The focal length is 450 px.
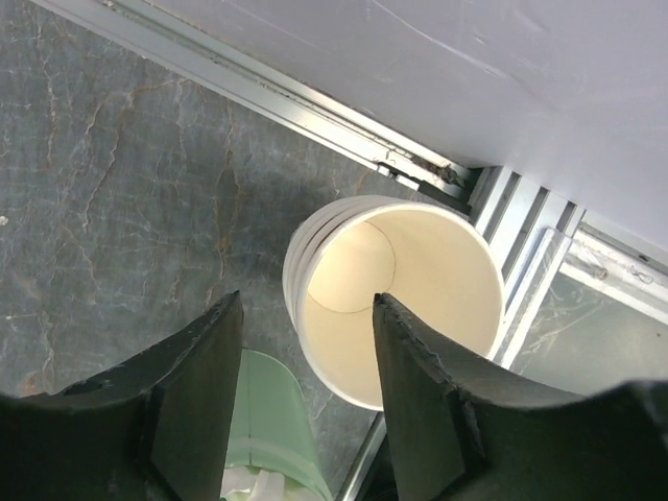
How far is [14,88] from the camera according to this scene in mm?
300

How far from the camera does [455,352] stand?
0.096m

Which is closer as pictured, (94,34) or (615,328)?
(94,34)

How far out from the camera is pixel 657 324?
0.428m

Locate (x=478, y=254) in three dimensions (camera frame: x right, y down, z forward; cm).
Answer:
(6.1, 0.2, 19.5)

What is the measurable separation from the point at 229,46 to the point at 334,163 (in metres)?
0.114

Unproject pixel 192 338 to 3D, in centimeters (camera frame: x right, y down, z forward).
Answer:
(-3.2, 2.0, 10.0)

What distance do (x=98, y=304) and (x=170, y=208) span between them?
0.090 m

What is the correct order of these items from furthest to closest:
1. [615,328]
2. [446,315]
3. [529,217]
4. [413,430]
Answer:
[615,328]
[529,217]
[446,315]
[413,430]

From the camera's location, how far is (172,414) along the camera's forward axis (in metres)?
0.071

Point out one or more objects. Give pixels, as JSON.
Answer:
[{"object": "lidless white paper cup", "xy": [408, 297]}]

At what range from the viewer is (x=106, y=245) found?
325 millimetres

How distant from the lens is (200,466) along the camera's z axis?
0.295 feet

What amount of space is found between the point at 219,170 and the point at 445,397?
0.971ft

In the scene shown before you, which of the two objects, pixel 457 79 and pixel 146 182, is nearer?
pixel 457 79

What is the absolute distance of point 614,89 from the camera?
0.643ft

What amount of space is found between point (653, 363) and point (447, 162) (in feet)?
0.894

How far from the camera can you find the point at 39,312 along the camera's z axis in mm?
321
